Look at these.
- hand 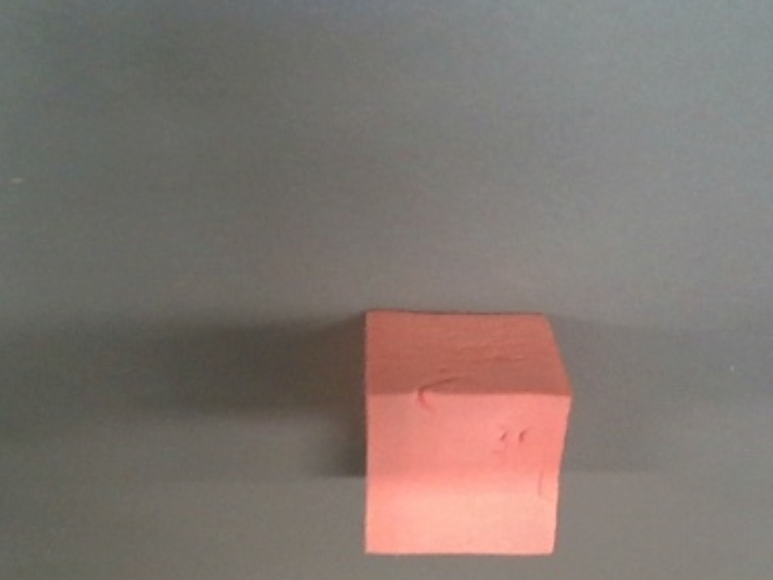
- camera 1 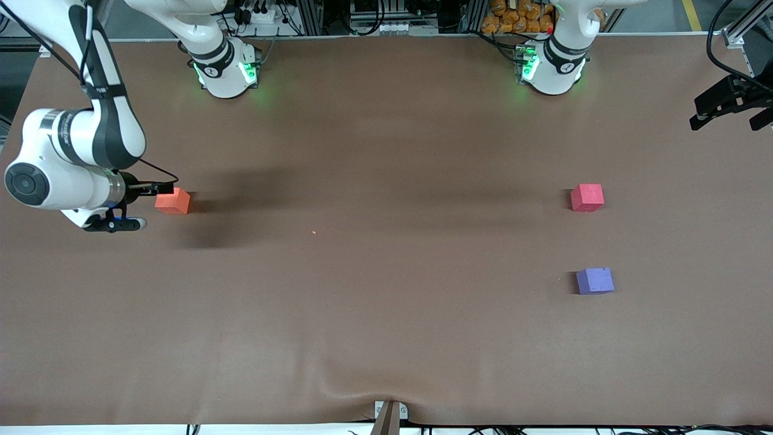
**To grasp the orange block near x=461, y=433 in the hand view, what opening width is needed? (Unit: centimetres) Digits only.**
6.0

